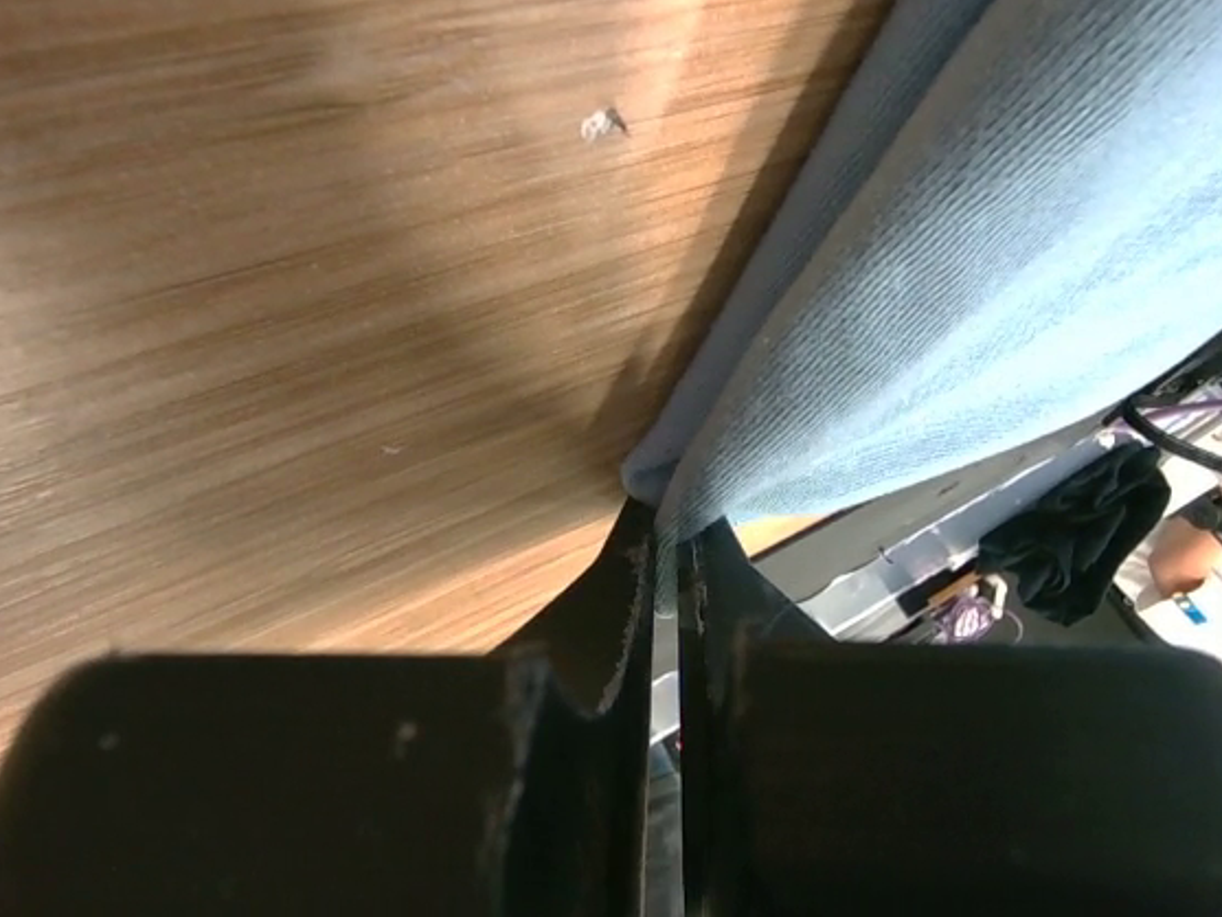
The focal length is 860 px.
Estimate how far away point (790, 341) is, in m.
0.101
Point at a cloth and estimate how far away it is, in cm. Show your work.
Position in the image: (1067, 545)
Endpoints: (1017, 589), (1169, 485)
Size in the image = √((1169 − 1017)² + (589 − 485)²) = 184 px
Actual size ≈ 15.6 cm
Depth = focal length × actual size / size in the image = 860 × 15.6 / 184 = 72.9 cm
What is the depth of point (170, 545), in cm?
8.2
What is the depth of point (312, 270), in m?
0.062
